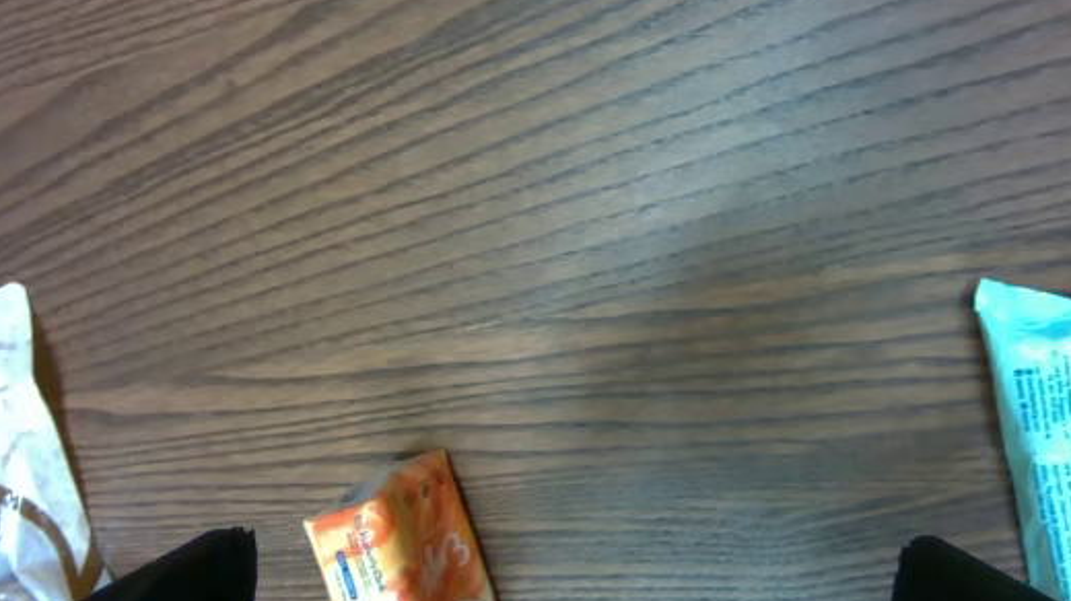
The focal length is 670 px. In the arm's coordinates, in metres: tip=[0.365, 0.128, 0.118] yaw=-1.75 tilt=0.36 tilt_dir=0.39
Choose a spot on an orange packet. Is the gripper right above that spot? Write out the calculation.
Orange packet: at (400, 560)
Spot straight below the gripper: (656, 382)
Gap right in the image ~ -0.067 m
Gap up in the image ~ -0.045 m
Image right, in the arm's axes = (cos(yaw), sin(yaw)) = (cos(-1.75), sin(-1.75)) = (-0.178, -0.984)
Image up, in the arm's axes = (-sin(yaw), cos(yaw)) = (0.984, -0.178)
Move = gap right * image right + gap up * image up = -0.067 * (-0.178, -0.984) + (-0.045) * (0.984, -0.178) = (-0.032, 0.074) m
Target = tip + move = (0.365, 0.128) + (-0.032, 0.074) = (0.333, 0.202) m
Distance to move = sqrt((-0.032)**2 + 0.074**2) = 0.081 m
Lined up (within 0.02 m)? 0.081 >= 0.02, so no
